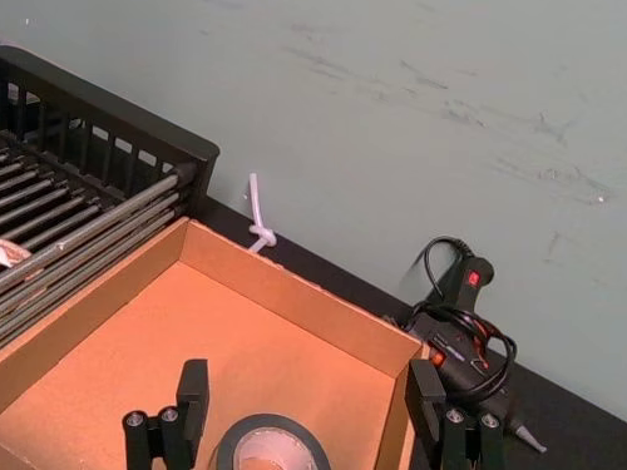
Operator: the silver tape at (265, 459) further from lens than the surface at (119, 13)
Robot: Nope
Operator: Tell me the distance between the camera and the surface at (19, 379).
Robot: The surface at (19, 379) has a depth from the camera of 24.7 cm.
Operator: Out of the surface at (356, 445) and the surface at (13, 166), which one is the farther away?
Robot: Between the surface at (13, 166) and the surface at (356, 445), the one that lies farther from the camera is the surface at (13, 166).
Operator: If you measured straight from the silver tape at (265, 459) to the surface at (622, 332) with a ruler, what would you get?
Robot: The estimated distance from the surface at (622, 332) to the silver tape at (265, 459) is 30.3 cm.
